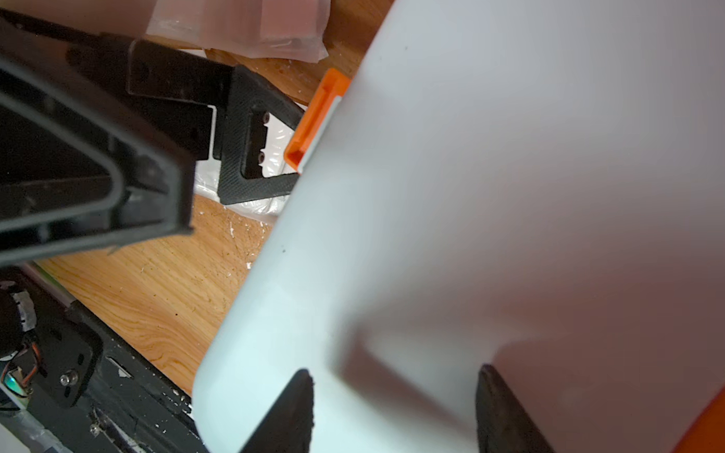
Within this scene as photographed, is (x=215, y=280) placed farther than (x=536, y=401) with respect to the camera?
Yes

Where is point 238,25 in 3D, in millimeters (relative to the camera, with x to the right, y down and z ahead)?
(-100, -153, 282)

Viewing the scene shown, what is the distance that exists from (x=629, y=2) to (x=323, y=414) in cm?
13.6

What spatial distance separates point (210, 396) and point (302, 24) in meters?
0.24

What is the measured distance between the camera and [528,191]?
8.8cm

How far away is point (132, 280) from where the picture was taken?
34.6 cm

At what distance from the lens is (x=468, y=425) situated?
10.0 centimetres

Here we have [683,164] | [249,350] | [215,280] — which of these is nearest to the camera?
[683,164]

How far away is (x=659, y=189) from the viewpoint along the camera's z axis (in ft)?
0.26

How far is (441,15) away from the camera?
0.09 meters

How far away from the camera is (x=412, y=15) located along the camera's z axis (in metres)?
0.09

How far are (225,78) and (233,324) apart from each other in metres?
0.11

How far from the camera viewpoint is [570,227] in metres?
0.09

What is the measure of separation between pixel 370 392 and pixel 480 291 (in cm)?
4.4

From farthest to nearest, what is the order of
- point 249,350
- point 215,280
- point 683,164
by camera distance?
point 215,280, point 249,350, point 683,164

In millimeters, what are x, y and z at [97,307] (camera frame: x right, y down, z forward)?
(-245, 68, 363)

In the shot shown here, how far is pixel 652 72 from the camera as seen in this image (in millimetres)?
78

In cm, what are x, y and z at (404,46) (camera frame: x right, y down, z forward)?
(1.2, -4.8, 9.4)

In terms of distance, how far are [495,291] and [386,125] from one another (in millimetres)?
53

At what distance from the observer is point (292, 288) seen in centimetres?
11.4

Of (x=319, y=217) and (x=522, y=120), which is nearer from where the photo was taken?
(x=522, y=120)

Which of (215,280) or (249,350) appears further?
(215,280)

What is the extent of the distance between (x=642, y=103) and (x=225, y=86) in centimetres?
17.3
